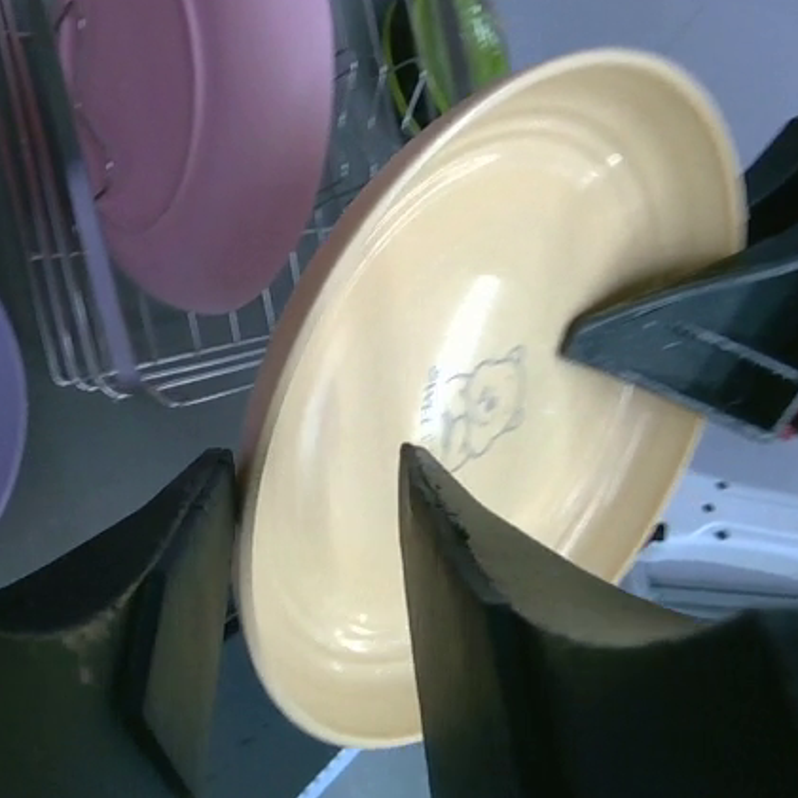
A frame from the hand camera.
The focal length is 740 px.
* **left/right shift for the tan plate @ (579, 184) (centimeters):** right: 7.5
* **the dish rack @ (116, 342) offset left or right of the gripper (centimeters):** left: 7.8
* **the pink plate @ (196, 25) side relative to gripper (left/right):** left
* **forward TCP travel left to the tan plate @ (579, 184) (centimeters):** 9.3
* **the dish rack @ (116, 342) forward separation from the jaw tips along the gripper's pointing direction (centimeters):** 11.4
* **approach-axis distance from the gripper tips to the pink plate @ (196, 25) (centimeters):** 17.3
